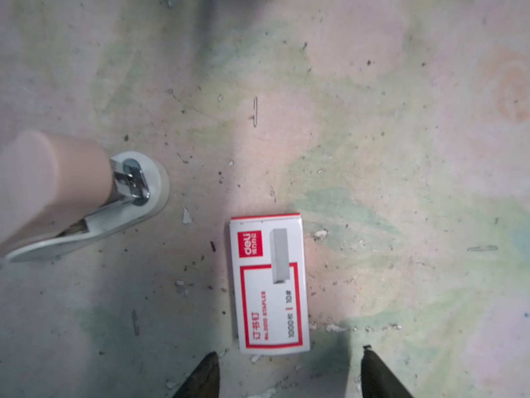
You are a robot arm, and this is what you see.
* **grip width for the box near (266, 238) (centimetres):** 3.1
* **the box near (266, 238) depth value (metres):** 0.100
